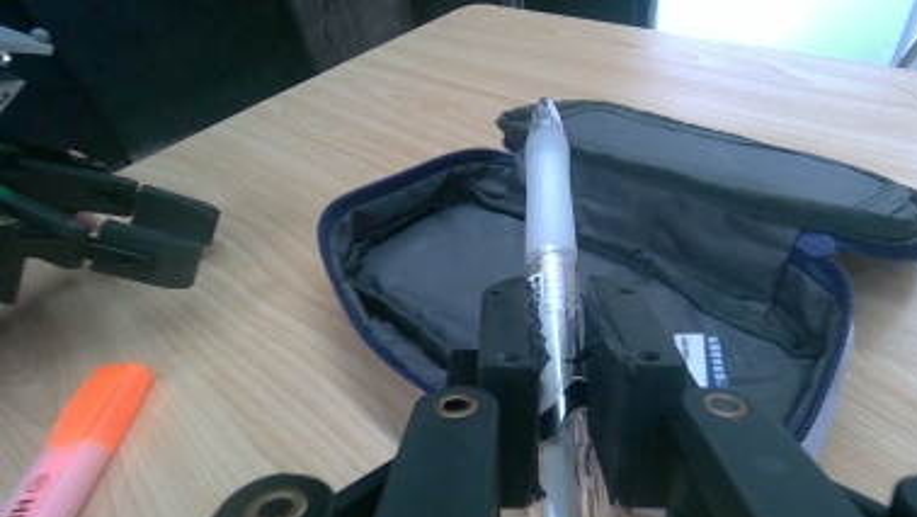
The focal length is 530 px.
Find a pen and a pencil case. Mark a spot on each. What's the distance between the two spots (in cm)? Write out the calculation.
Pen: at (52, 491), depth ≈ 19.4 cm
Pencil case: at (719, 214), depth ≈ 22.5 cm
Gap across the image ≈ 28.0 cm
Depth gap = 22.5 - 19.4 = 3.1 cm
Straight-line distance = sqrt(gap across the image^2 + depth gap^2) = sqrt(28.0^2 + 3.1^2) = 28.2 cm
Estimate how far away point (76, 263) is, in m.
0.23
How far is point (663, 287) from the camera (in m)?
0.23
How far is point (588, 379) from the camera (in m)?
0.09
